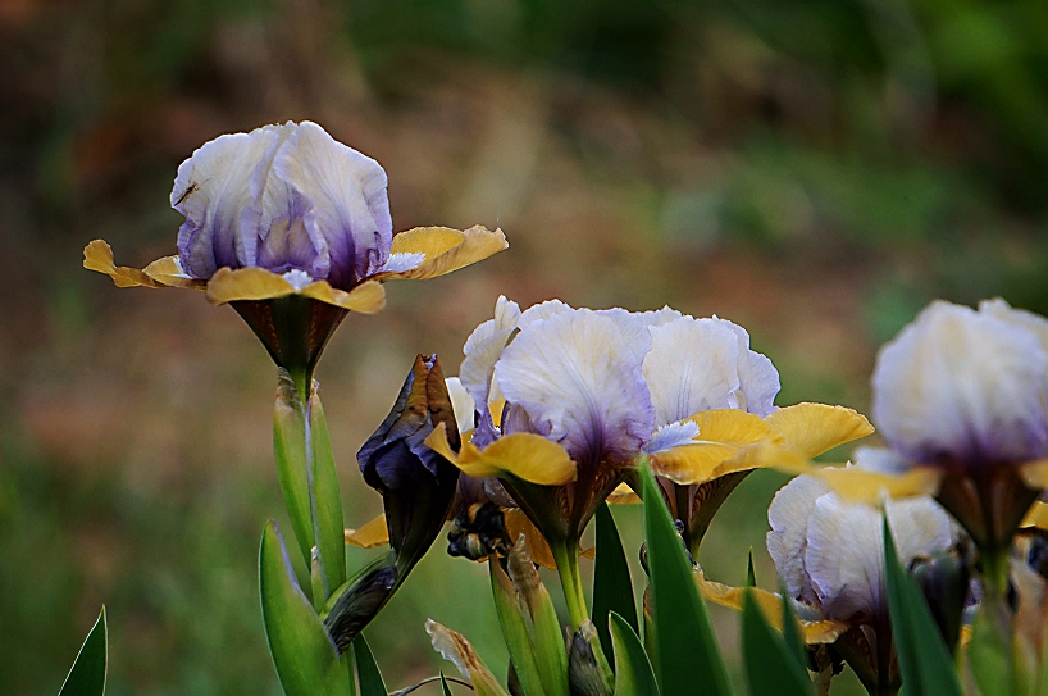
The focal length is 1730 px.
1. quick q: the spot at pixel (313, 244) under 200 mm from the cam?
No
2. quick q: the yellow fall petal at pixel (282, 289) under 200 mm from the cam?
No
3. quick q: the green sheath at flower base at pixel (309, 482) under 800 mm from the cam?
Yes
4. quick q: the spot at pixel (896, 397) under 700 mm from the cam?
Yes
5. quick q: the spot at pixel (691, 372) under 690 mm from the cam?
Yes
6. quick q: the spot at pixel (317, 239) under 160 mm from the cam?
No
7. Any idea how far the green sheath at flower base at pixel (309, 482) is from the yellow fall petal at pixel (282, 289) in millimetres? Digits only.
50
